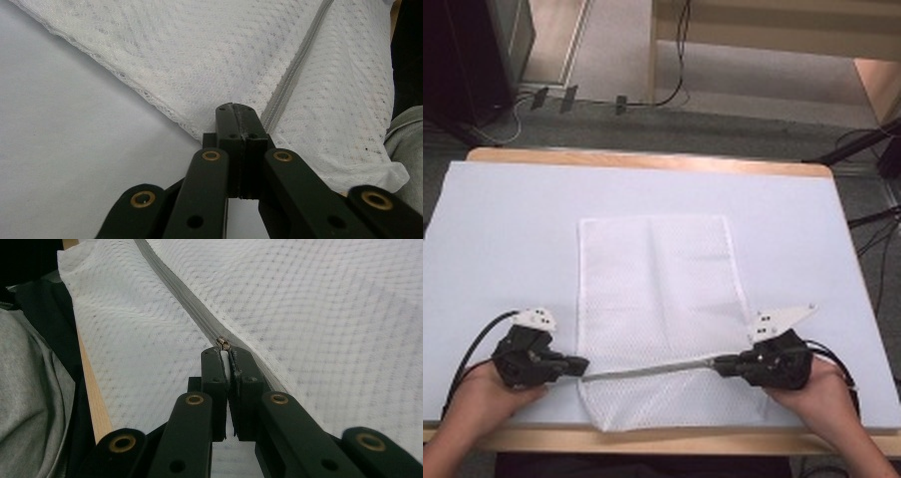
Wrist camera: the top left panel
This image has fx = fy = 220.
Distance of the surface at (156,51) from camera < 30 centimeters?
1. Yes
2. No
1.

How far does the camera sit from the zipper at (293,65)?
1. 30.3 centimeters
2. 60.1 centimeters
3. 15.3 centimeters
3.

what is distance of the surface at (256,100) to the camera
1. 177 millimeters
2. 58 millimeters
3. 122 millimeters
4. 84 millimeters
3.

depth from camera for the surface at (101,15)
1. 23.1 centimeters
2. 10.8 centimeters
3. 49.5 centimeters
2.

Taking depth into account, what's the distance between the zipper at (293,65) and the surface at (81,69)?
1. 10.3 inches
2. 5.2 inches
2.

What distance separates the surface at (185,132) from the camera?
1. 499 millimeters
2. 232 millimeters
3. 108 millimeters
3.

